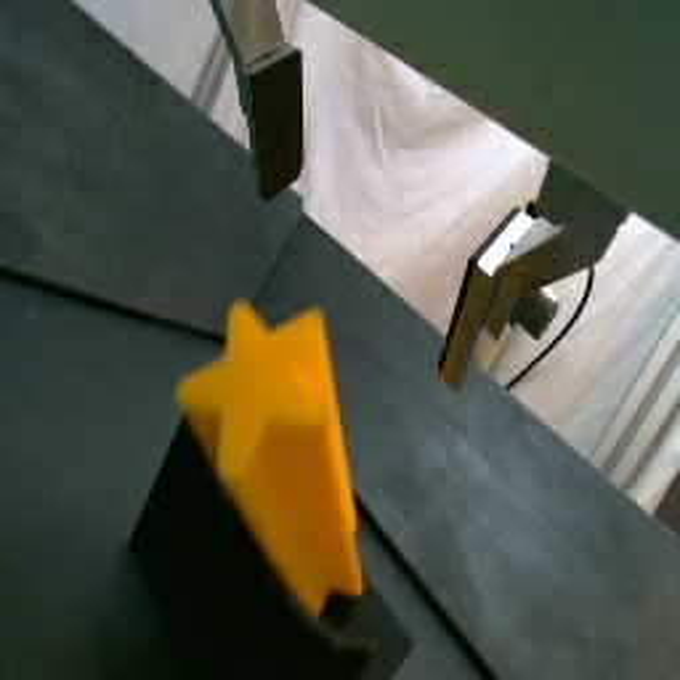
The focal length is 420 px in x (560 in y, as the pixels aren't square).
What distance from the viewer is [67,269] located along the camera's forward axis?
0.348 metres

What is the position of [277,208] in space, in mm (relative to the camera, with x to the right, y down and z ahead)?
(-79, -146, 601)

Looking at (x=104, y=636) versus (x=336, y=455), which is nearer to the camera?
(x=336, y=455)

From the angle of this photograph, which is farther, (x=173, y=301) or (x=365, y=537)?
(x=173, y=301)

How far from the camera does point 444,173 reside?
0.671 meters

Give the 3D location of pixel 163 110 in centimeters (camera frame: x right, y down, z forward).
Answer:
(-18.4, -19.0, 44.9)

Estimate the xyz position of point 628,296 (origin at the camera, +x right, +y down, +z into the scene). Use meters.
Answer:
(0.361, -0.043, 0.502)

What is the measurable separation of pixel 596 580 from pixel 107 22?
1065 millimetres

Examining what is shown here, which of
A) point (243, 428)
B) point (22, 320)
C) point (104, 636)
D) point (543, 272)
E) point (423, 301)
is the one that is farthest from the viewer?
point (423, 301)

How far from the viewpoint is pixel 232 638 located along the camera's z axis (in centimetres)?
17.3

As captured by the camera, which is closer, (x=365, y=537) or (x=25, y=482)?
(x=25, y=482)

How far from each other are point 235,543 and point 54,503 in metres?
0.099

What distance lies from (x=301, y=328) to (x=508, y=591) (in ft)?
1.004

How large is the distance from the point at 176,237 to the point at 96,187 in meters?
0.087

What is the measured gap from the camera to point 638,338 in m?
0.489

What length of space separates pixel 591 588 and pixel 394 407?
0.694 feet

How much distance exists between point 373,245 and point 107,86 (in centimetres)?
42.6

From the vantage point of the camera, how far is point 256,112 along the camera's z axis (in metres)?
0.129

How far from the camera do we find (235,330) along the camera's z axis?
0.151 metres

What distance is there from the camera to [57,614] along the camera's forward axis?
0.550 feet

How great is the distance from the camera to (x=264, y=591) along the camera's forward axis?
6.55 inches

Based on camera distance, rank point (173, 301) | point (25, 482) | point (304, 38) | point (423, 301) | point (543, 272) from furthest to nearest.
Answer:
1. point (304, 38)
2. point (423, 301)
3. point (173, 301)
4. point (25, 482)
5. point (543, 272)

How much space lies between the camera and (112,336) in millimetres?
355
